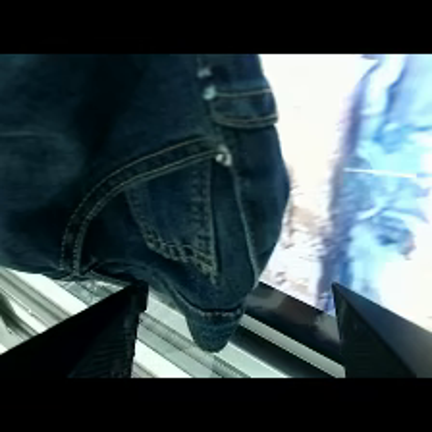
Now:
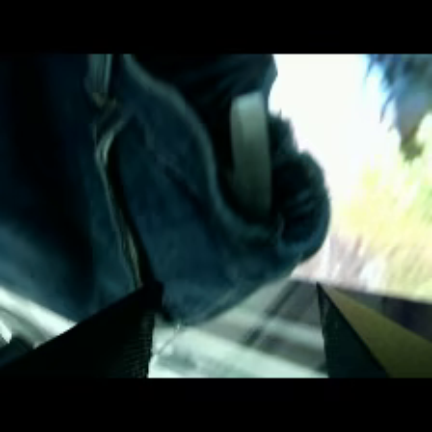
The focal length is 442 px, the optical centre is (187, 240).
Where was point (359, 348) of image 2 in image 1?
on the gripper
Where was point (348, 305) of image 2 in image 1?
on the gripper
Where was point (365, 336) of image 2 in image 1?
on the gripper
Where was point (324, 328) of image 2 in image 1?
on the gripper
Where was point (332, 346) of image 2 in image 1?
on the gripper
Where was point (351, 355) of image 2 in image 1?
on the gripper
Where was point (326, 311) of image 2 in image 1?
on the gripper
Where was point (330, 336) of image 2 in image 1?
on the gripper
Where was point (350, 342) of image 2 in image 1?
on the gripper
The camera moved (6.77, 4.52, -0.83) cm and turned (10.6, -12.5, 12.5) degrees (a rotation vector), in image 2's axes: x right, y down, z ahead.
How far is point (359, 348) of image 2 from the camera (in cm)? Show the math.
Same point in image 1: it moves with the camera, so can't triangulate
Depth ≈ 12.3 cm
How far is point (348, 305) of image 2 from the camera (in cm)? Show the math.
Same point in image 1: it moves with the camera, so can't triangulate
Depth ≈ 14.0 cm
